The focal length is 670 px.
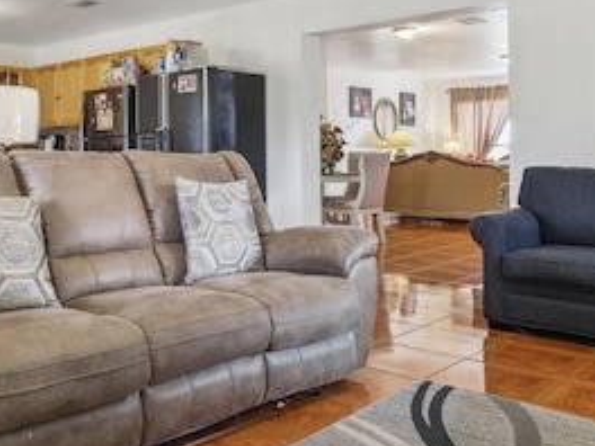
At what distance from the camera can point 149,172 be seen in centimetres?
296

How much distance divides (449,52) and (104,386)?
840 cm

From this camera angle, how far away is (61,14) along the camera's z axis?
6.01m

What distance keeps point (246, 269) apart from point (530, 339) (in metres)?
1.72

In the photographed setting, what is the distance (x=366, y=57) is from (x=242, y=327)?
25.5ft

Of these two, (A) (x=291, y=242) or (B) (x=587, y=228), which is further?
(B) (x=587, y=228)

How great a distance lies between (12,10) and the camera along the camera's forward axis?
18.9 ft

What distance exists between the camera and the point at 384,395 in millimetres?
2882

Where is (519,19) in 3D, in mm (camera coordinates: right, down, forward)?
(1440, -1367, 4566)

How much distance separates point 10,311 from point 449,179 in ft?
24.6

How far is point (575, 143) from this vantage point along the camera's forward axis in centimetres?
448

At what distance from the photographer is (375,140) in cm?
1160

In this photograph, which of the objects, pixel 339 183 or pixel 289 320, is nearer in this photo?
pixel 289 320

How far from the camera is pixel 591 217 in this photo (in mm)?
4085

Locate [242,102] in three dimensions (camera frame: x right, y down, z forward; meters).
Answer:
(-0.50, -1.05, 5.70)

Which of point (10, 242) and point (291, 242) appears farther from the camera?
point (291, 242)

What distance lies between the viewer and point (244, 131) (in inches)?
227

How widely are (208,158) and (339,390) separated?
1.22m

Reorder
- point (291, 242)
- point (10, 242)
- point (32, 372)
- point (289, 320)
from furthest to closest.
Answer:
point (291, 242), point (289, 320), point (10, 242), point (32, 372)

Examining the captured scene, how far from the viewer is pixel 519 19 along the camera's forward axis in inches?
180

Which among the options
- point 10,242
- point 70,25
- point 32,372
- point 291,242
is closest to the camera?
point 32,372

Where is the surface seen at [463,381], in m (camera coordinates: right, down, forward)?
(0.68, 0.66, 3.10)

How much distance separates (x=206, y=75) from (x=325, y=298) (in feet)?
10.6
